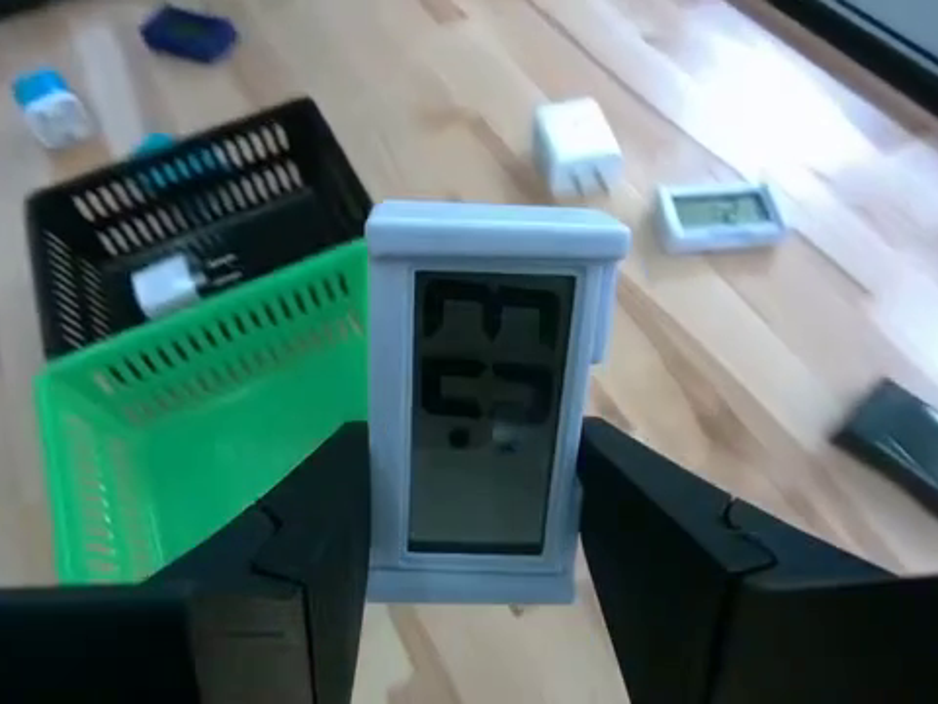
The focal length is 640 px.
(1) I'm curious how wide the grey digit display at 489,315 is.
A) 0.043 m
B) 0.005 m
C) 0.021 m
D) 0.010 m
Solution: C
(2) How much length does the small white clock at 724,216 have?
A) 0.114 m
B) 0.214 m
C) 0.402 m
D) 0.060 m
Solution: D
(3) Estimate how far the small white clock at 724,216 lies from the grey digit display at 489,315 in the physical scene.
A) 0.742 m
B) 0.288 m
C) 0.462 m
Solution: B
